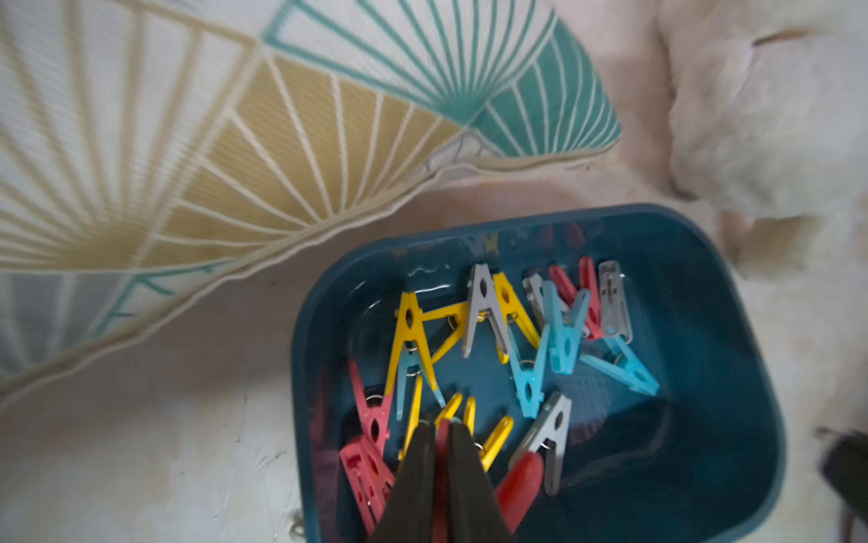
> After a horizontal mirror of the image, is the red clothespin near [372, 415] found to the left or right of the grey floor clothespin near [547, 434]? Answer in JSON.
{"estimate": "right"}
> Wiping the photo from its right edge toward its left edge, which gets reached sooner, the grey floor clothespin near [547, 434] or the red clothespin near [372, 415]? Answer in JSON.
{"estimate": "the grey floor clothespin"}
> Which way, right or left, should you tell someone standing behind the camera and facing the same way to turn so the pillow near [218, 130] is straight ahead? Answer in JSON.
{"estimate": "left"}
